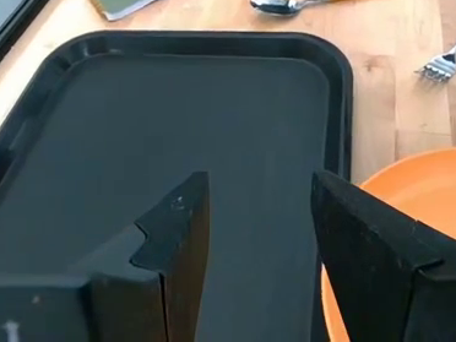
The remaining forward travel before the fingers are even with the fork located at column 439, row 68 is 11.3 inches.
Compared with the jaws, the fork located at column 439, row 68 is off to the right.
